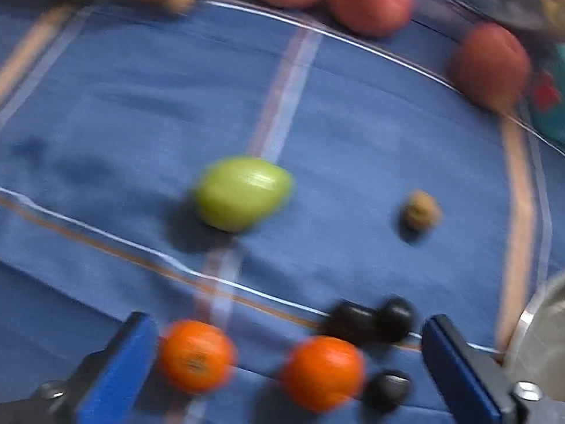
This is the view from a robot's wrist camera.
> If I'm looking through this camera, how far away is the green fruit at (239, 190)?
The depth is 18.1 cm.
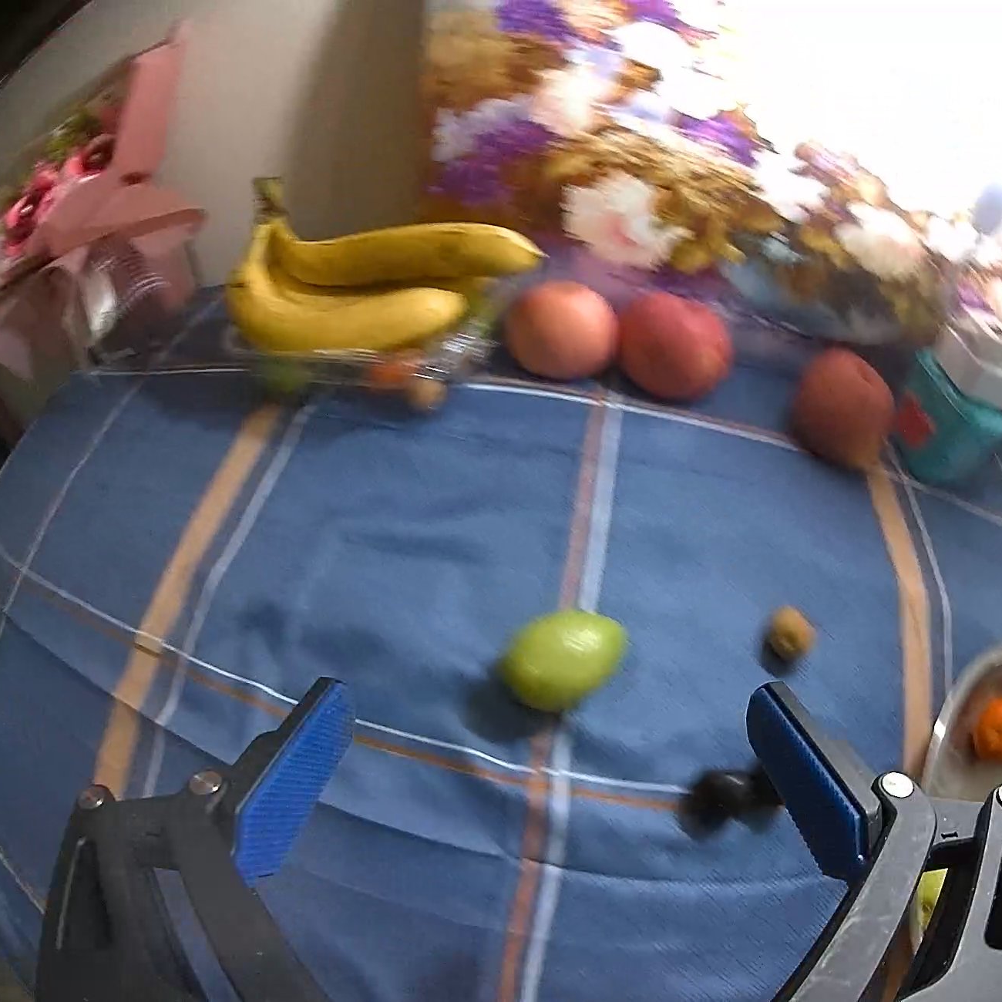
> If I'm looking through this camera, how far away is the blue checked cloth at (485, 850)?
The depth is 16.2 cm.
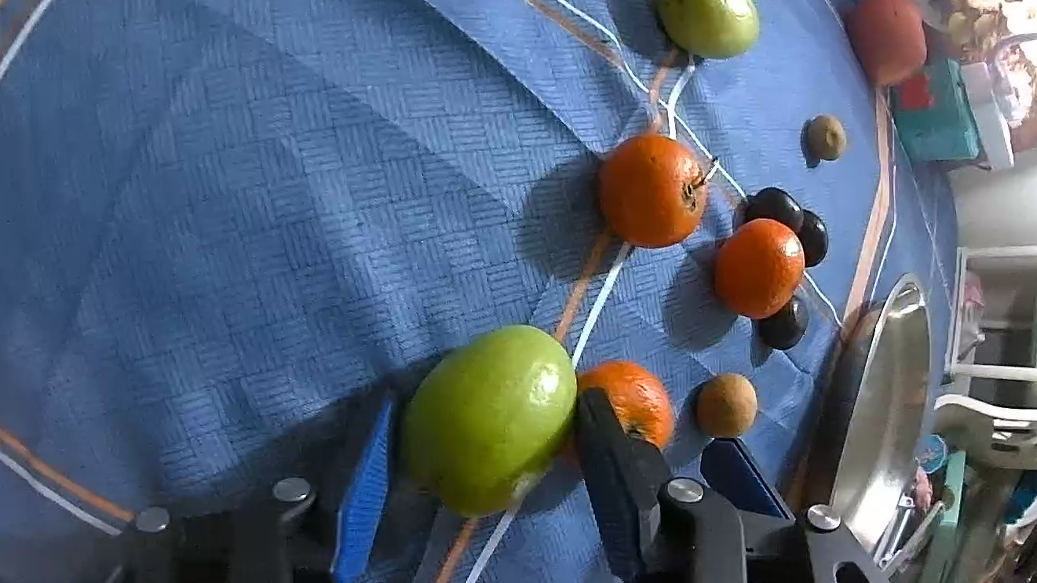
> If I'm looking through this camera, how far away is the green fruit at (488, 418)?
The depth is 10.4 cm.
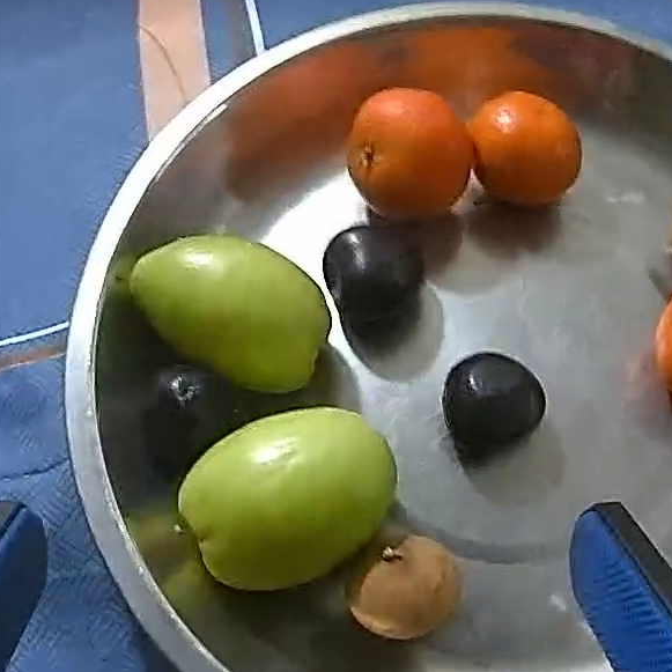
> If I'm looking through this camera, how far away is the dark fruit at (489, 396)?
The depth is 17.2 cm.
